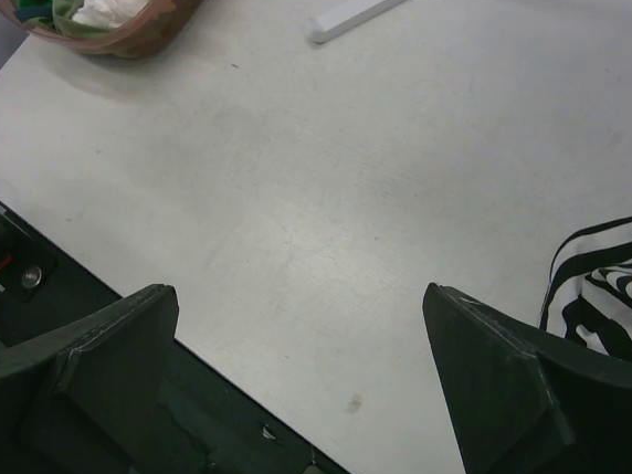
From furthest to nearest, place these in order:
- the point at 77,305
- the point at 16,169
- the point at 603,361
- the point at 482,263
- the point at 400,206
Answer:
the point at 16,169
the point at 77,305
the point at 400,206
the point at 482,263
the point at 603,361

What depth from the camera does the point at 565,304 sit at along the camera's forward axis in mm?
392

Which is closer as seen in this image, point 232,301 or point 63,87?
point 232,301

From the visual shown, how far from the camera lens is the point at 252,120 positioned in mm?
577

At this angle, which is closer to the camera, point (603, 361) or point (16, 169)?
point (603, 361)

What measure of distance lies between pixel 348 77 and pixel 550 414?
549 millimetres

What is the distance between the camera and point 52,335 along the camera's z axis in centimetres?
9.2

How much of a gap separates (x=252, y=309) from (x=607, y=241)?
380 millimetres

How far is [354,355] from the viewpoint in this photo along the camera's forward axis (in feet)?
1.522

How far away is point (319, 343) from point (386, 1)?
45.1cm

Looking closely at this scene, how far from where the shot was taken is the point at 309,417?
0.453m

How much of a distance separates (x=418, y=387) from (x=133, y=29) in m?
0.549

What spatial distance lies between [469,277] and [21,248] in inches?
22.75

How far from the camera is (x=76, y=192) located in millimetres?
596

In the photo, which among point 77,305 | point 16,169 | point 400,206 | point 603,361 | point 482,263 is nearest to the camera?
point 603,361

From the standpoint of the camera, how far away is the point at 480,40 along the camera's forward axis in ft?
1.800

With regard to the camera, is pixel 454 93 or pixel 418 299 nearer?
pixel 418 299

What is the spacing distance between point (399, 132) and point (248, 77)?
0.228 meters

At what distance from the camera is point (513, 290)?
45.4 cm

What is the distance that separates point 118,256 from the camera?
553 mm

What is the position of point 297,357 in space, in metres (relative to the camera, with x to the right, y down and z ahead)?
(-0.020, 0.131, 0.474)

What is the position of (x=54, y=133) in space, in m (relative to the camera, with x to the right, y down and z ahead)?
(-0.395, -0.157, 0.637)

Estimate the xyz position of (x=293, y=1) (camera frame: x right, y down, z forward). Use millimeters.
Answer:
(-33, -344, 625)
